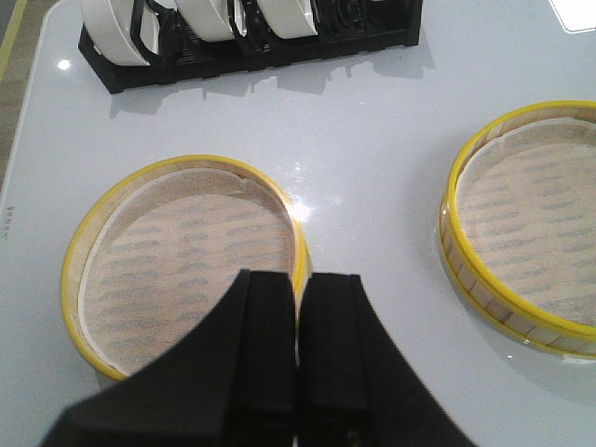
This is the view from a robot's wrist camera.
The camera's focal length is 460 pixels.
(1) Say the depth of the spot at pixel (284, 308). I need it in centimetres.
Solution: 9.8 cm
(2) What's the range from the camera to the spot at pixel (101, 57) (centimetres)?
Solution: 56.2 cm
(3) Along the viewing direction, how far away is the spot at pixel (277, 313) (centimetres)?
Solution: 9.7 cm
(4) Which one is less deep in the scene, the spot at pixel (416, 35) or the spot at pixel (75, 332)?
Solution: the spot at pixel (75, 332)
